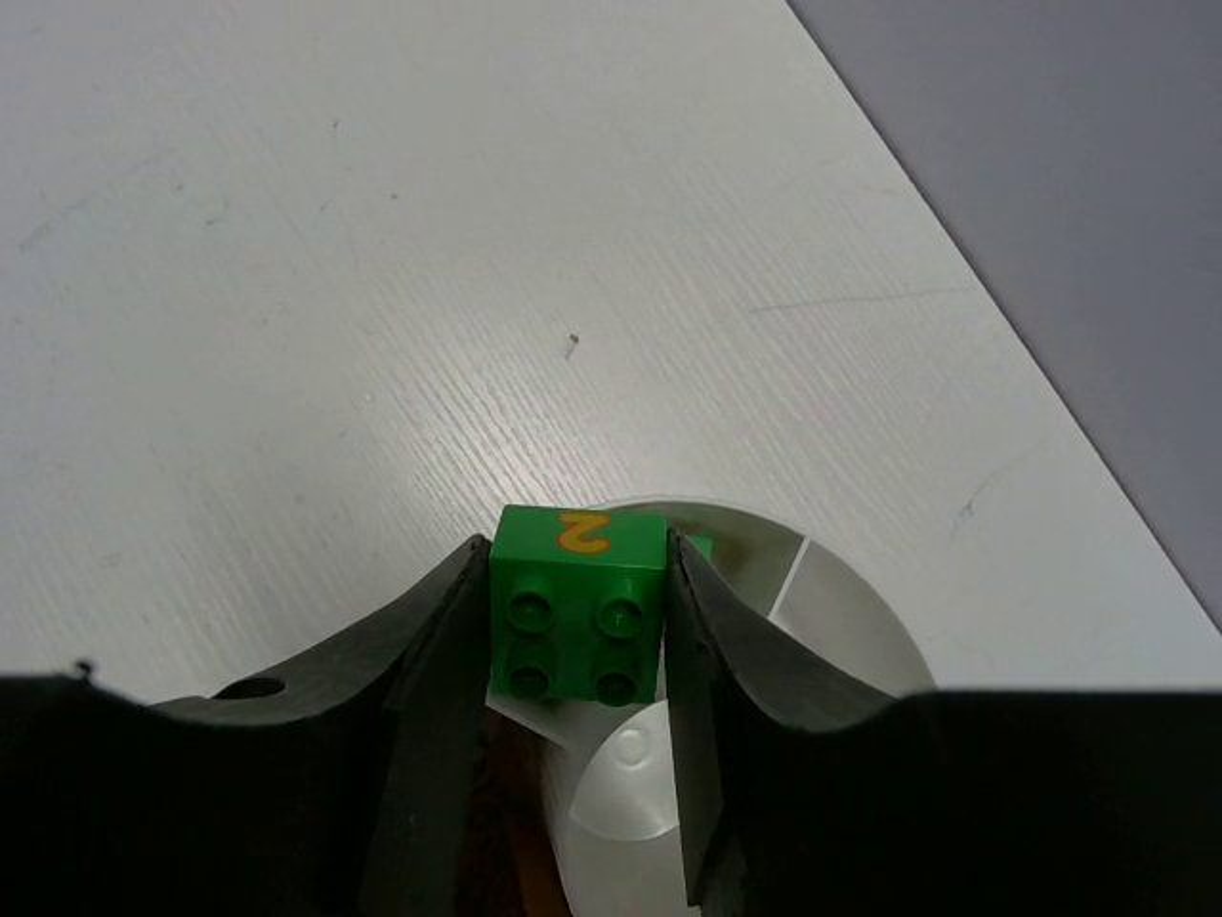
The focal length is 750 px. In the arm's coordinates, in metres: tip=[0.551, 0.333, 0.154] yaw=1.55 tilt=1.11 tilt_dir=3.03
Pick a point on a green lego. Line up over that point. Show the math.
Green lego: at (579, 574)
Where the gripper would land: (579, 553)
Gap right in the picture: about -0.003 m
Gap up in the picture: about -0.005 m
Picture right, in the arm's axes = (cos(yaw), sin(yaw)) = (cos(1.55), sin(1.55)) = (0.021, 1.000)
Picture up, in the arm's axes = (-sin(yaw), cos(yaw)) = (-1.000, 0.021)
Move = gap right * picture right + gap up * picture up = -0.003 * (0.021, 1.000) + (-0.005) * (-1.000, 0.021) = (0.005, -0.003) m
Goal = tip + move = (0.551, 0.333) + (0.005, -0.003) = (0.556, 0.330) m
Distance to move = sqrt(0.005^2 + (-0.003)^2) = 0.006 m
Already lined up (within 0.02 m)? 0.006 < 0.02, so yes
